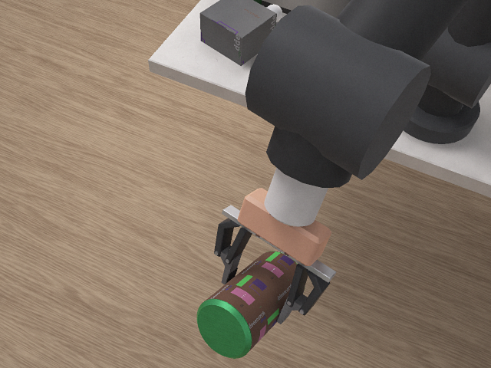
The distance from the camera to the can @ 246,305 is 20.1 inches.
The box @ 236,27 and the can @ 246,305 are 20.5 inches apart.
From the viewpoint of this photo, the surface at 407,131 is 32.3 inches away.
The distance of the surface at 377,6 from the surface at 217,252 is about 11.3 inches.
The distance from the camera to the box @ 236,27 is 34.2 inches.
In camera coordinates, the surface at 179,2 has a depth of 85.1 inches.
The camera depth at the surface at 169,29 is 81.1 inches.
